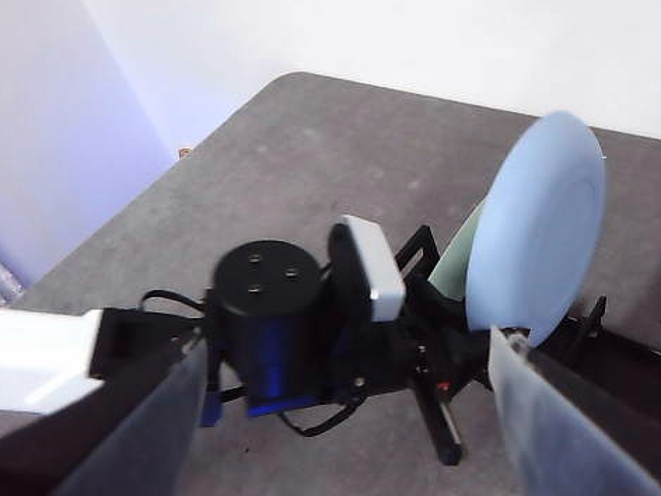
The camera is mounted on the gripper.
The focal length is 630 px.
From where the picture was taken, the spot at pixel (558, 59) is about 85.9cm away.
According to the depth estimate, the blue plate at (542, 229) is 40.1cm from the camera.
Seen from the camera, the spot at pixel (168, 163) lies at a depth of 187.0cm.
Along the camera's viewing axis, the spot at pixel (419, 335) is 42.0cm out.
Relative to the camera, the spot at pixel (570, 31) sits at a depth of 81.7cm.
